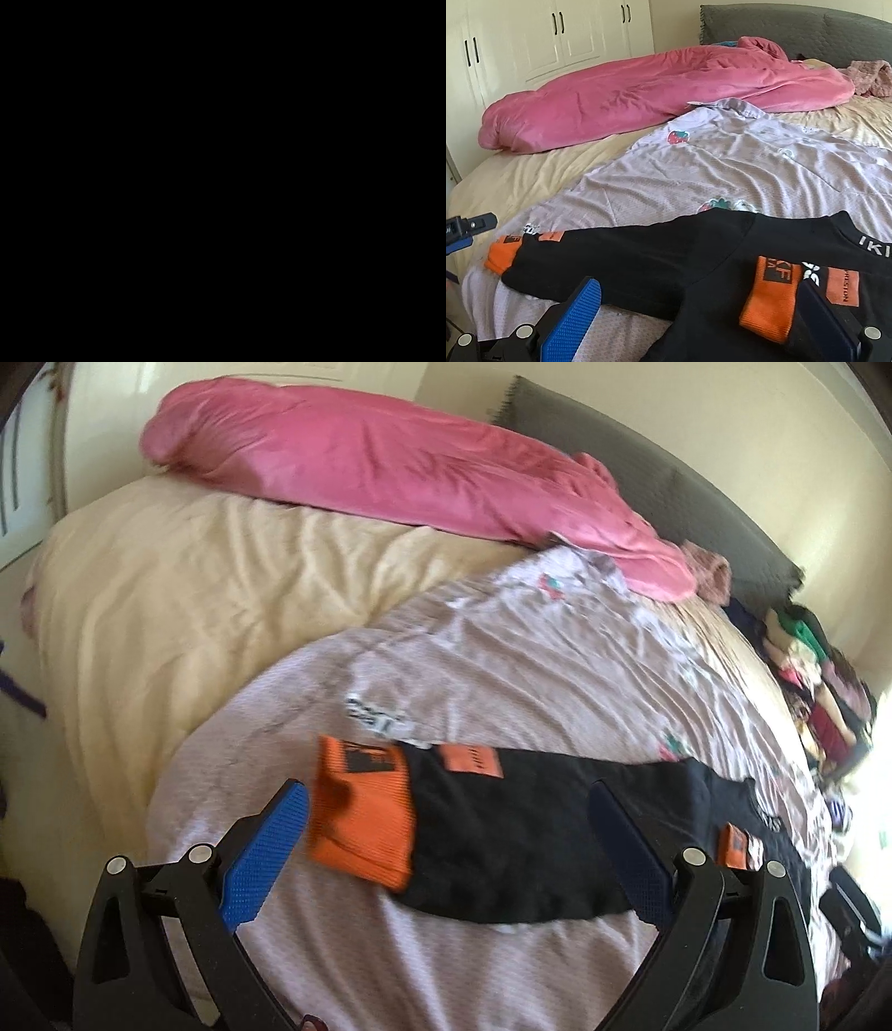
The nearer to the camera, of pixel column 718, row 263 and the black sweatshirt at column 700, row 349, is the black sweatshirt at column 700, row 349.
The z-distance from the camera to the collar lettered IKISS at column 886, row 249 is 0.21 metres.
The camera is separated from the pink duvet at column 660, row 90 by 0.78 metres.
The depth of the grey headboard at column 859, row 38 is 1.17 metres.
Pixel column 695, row 209 appears at a camera distance of 0.35 metres.
